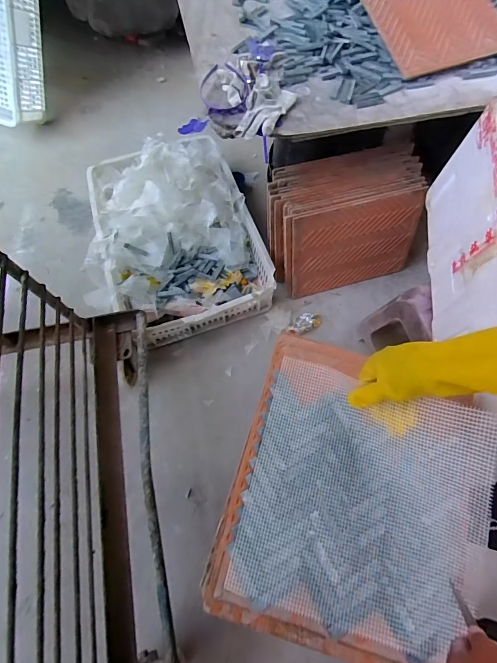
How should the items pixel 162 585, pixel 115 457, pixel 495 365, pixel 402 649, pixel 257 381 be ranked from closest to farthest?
pixel 495 365 → pixel 402 649 → pixel 162 585 → pixel 115 457 → pixel 257 381

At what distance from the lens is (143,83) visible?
48.90 inches

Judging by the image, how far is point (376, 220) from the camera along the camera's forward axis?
0.891m

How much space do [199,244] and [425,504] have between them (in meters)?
0.755

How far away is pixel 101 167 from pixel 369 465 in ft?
3.254

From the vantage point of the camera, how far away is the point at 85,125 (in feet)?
3.895

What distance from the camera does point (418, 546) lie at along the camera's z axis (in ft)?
1.558

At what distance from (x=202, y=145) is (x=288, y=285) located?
0.457 meters

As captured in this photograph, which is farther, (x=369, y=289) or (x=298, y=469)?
(x=369, y=289)

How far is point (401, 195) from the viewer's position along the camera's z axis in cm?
84.3

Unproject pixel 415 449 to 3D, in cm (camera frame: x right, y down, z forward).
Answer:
(22.3, 15.5, 49.7)

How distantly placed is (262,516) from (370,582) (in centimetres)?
14.8

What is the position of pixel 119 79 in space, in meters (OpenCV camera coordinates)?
(-0.462, -0.906, 1.265)

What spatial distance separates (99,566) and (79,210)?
0.916 meters

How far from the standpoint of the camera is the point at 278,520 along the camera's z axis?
0.486 meters

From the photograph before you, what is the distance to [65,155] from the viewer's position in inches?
45.55

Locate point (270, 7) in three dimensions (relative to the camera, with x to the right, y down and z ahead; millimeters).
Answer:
(49, -731, 774)

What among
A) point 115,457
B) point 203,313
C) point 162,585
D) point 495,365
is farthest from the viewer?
point 203,313

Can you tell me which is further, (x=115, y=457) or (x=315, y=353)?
(x=115, y=457)

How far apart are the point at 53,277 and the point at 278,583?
960 mm

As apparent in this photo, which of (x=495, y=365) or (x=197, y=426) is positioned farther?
(x=197, y=426)

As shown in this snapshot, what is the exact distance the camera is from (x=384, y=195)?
0.838 m

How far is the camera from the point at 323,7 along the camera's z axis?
0.758m
